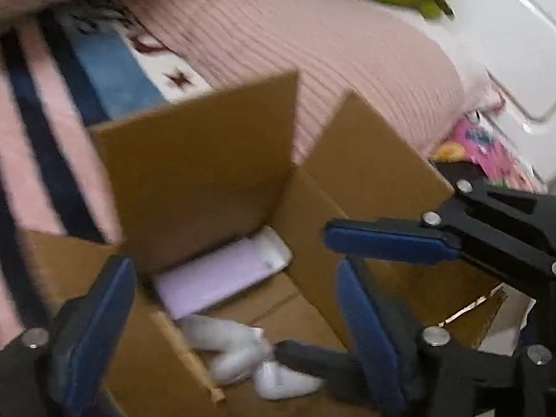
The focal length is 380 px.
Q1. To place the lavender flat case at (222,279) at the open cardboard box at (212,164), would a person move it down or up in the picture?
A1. up

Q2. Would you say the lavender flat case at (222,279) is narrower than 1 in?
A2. No

